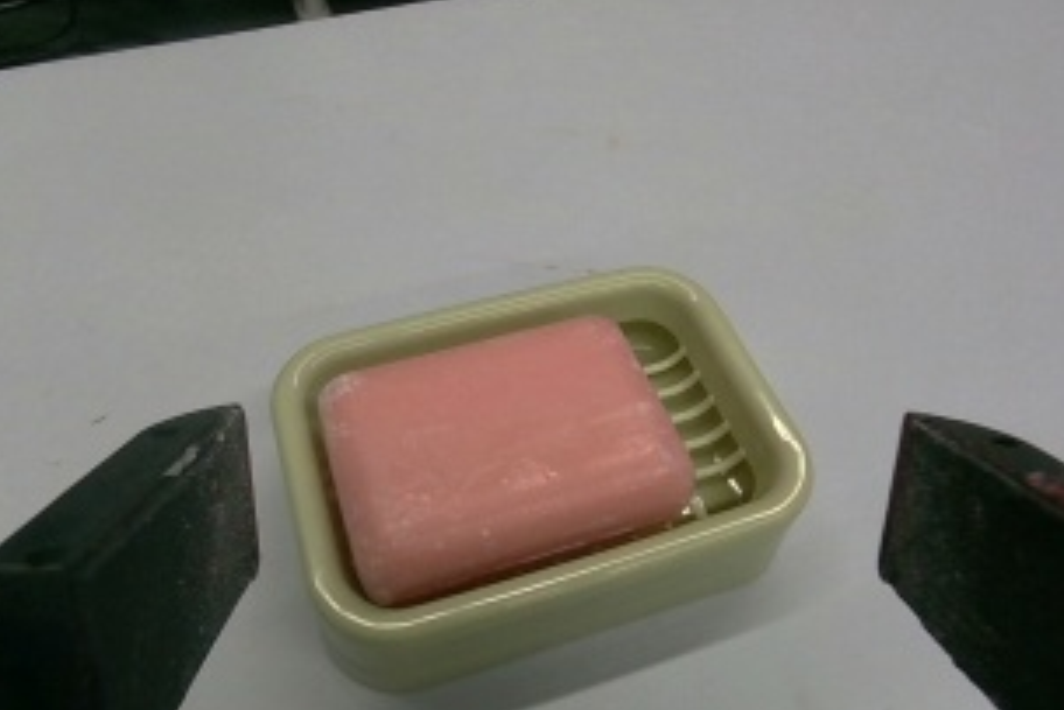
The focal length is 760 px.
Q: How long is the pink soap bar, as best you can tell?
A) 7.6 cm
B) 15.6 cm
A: A
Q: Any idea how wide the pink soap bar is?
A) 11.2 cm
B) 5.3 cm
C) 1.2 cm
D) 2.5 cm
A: B
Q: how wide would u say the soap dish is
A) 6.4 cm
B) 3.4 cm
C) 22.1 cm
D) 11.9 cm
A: D
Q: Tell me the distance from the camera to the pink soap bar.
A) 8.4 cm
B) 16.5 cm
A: B
